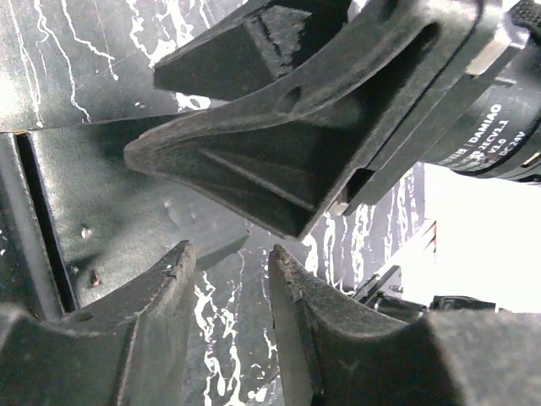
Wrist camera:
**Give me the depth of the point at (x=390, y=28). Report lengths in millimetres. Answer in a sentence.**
The depth of the point at (x=390, y=28) is 82 mm.

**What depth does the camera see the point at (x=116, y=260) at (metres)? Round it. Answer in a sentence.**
The point at (x=116, y=260) sits 0.16 m from the camera.

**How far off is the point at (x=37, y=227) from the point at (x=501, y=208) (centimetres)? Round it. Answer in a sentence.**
The distance separating the point at (x=501, y=208) and the point at (x=37, y=227) is roughly 69 cm.

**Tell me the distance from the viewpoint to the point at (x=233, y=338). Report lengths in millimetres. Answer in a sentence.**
Looking through the camera, the point at (x=233, y=338) is about 277 mm away.

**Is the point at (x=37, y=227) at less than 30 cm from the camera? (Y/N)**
Y

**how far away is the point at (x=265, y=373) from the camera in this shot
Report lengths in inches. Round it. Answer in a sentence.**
In this image, the depth of the point at (x=265, y=373) is roughly 12 in.

